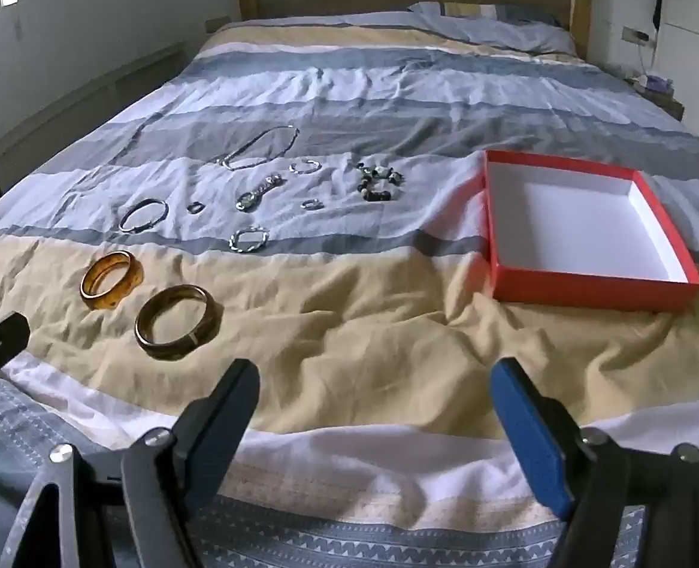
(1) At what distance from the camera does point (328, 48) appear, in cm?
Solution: 114.8 cm
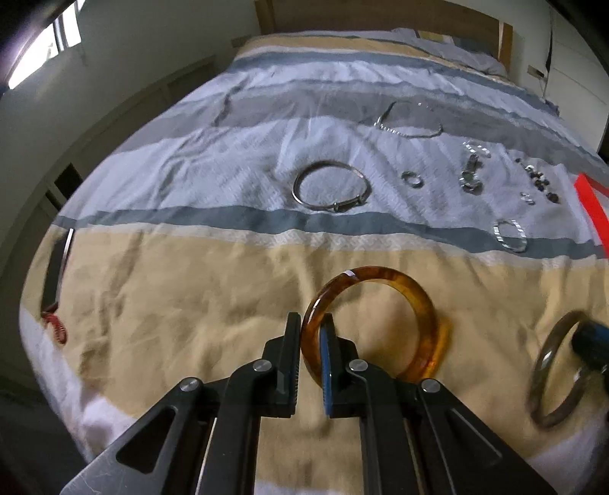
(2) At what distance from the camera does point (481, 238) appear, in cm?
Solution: 15.4 cm
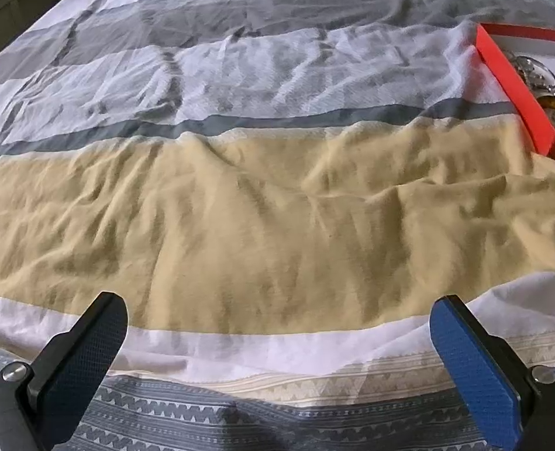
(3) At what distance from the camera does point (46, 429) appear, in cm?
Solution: 5.8 cm
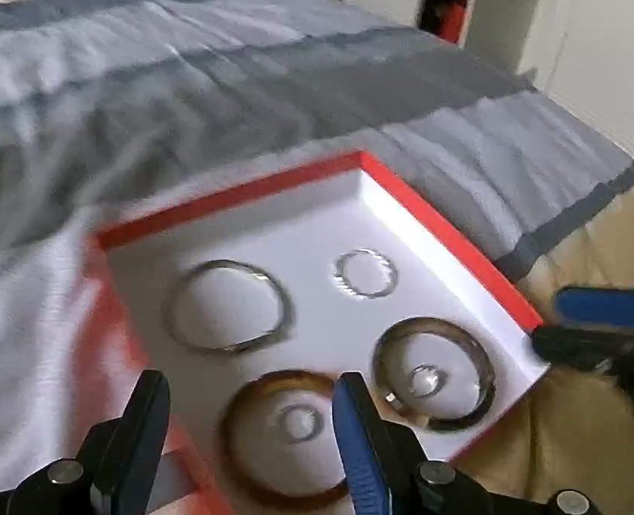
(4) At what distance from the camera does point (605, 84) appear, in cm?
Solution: 104.0 cm
